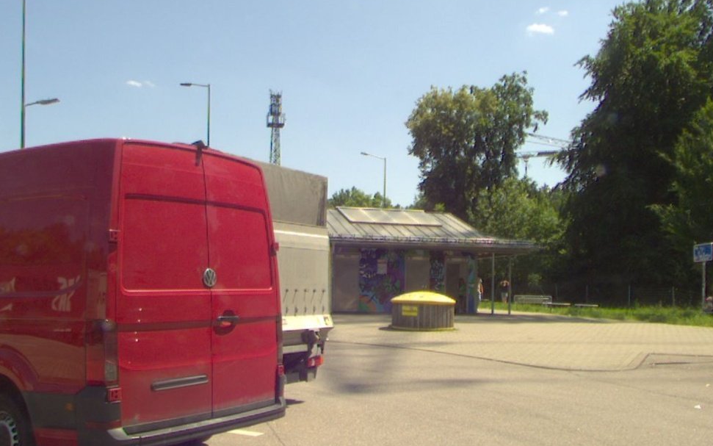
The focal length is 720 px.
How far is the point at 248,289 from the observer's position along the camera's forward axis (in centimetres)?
586

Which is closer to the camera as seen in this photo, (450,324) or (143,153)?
(143,153)

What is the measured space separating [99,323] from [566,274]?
57.2 metres

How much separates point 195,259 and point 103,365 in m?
1.08

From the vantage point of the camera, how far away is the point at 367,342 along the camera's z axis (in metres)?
18.1

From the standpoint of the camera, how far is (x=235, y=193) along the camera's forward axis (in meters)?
5.83

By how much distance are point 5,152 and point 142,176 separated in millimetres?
1446

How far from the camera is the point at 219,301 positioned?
5514 millimetres

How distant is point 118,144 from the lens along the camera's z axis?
16.4ft

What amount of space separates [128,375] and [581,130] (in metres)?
56.3

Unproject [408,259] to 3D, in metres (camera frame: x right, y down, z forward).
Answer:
(2.13, 1.47, 29.92)

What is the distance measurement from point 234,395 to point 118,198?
1.75 m

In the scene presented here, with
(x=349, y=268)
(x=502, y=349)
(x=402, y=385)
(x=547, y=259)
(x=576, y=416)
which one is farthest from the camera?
(x=547, y=259)

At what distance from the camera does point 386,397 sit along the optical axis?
9785 mm

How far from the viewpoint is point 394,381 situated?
37.5 ft

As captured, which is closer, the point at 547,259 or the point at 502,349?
the point at 502,349

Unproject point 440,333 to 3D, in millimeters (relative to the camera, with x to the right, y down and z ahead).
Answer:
(2368, 2992, 20279)

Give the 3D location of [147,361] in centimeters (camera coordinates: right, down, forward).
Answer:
(-147, 93, 495)

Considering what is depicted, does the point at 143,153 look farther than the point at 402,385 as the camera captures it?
No

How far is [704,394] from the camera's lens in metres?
9.97

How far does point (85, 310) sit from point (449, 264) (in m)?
26.4

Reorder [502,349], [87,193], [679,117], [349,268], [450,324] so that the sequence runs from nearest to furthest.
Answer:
1. [87,193]
2. [502,349]
3. [450,324]
4. [349,268]
5. [679,117]

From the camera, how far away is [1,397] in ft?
17.3
